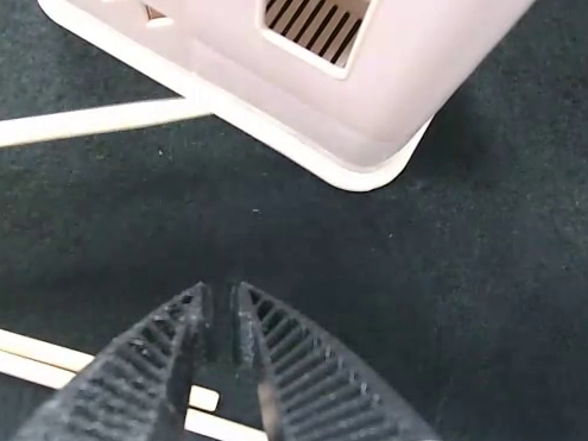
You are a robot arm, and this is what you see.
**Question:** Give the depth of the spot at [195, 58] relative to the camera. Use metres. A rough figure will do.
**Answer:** ~0.16 metres

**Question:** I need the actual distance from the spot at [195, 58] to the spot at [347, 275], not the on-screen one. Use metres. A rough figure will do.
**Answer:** ~0.08 metres

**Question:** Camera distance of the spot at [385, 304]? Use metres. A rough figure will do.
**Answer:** ~0.17 metres

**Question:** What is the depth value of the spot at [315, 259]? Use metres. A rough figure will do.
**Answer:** ~0.17 metres

